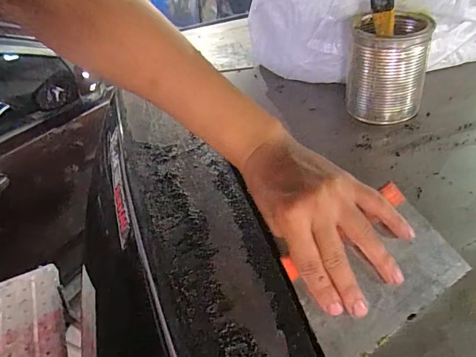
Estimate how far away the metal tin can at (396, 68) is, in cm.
49.2
